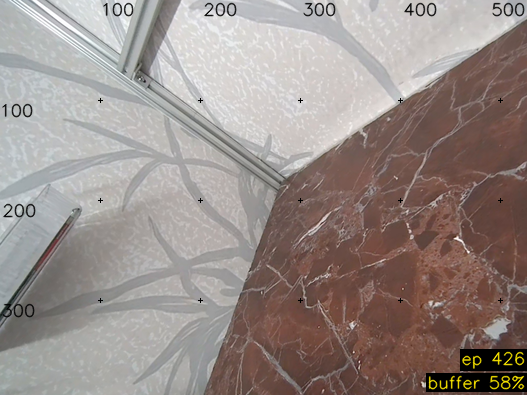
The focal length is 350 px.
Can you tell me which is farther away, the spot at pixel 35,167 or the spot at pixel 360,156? The spot at pixel 35,167
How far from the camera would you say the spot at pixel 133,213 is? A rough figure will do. About 30 inches
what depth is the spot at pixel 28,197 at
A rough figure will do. About 27 inches
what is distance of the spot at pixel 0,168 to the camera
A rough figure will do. About 27 inches
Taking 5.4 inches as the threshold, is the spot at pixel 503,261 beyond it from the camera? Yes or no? Yes
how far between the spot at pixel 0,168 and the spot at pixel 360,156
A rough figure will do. About 24 inches
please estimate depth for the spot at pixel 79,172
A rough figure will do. About 29 inches
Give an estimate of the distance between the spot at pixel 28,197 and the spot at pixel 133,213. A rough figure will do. About 6 inches
